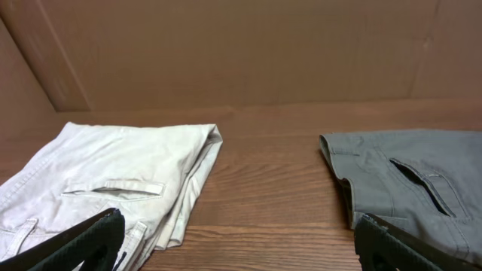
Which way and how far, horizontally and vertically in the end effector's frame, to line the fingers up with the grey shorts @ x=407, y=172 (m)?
Right: 0.217 m, down: 0.109 m
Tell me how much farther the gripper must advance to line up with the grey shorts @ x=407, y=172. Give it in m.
0.193 m
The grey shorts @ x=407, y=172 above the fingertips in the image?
Yes
